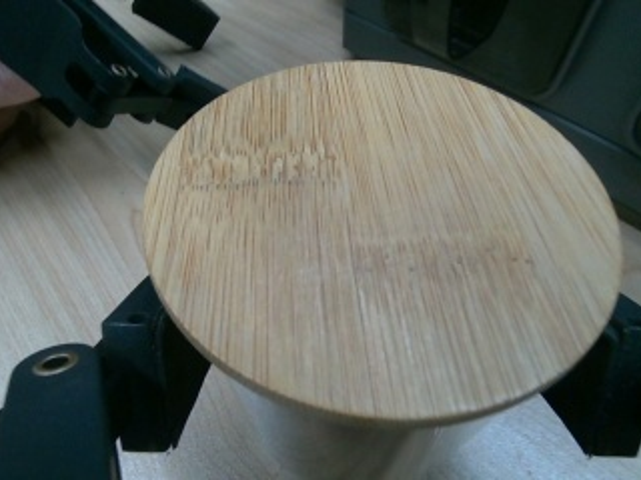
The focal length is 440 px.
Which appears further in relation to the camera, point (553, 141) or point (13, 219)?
point (13, 219)

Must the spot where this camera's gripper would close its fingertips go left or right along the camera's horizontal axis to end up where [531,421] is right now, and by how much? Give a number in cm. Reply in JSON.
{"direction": "right", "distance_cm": 4.3}

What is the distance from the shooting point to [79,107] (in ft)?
0.41

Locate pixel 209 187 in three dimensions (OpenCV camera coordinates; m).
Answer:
(-0.014, -0.007, 0.054)

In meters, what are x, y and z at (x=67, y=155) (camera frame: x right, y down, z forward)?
(-0.106, -0.036, 0.182)

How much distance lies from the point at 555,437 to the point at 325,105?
3.87 inches

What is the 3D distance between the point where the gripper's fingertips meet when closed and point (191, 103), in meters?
0.09

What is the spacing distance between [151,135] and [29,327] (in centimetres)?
9.4

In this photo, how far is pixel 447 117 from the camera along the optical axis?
6.3 cm

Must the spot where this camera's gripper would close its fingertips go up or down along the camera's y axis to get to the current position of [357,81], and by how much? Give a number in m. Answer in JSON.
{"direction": "up", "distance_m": 0.034}

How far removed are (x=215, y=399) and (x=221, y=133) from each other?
76 millimetres

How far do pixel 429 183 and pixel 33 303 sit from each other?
0.457 ft

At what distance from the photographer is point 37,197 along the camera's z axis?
168 millimetres

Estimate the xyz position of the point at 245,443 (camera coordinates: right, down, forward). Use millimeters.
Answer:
(-20, 54, 114)

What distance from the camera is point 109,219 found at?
0.530ft

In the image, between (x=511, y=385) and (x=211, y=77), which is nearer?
(x=511, y=385)

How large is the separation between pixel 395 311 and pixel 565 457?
9.0 centimetres

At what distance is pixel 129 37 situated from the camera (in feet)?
0.44

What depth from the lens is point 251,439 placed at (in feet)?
0.38

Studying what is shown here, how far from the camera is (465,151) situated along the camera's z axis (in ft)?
0.19

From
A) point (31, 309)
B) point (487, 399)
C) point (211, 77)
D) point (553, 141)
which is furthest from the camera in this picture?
point (211, 77)

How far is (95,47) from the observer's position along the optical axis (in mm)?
126

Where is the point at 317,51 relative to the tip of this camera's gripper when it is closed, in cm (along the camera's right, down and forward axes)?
(-1.1, -11.3, 12.6)

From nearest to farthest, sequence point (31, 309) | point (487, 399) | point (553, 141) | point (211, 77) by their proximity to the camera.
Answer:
point (487, 399)
point (553, 141)
point (31, 309)
point (211, 77)

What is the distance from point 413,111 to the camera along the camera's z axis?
64 mm

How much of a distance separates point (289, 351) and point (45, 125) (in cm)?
20.4

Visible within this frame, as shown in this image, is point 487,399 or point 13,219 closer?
point 487,399
